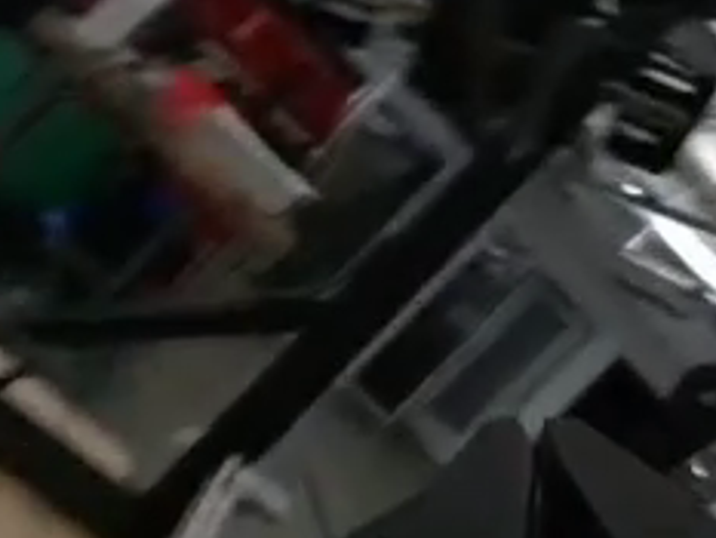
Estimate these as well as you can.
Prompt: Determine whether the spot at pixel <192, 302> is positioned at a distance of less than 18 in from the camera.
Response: no

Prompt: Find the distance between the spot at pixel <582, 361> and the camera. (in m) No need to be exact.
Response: In this image, the depth of the spot at pixel <582, 361> is roughly 4.48 m.

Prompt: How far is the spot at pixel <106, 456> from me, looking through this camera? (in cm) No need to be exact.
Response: In camera coordinates, the spot at pixel <106, 456> has a depth of 86 cm.

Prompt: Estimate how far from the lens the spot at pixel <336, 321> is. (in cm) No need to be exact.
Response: The camera is separated from the spot at pixel <336, 321> by 73 cm.

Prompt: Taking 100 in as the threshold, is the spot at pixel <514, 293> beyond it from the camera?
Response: yes

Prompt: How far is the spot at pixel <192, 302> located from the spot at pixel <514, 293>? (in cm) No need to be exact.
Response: Taking depth into account, the spot at pixel <192, 302> and the spot at pixel <514, 293> are 383 cm apart.

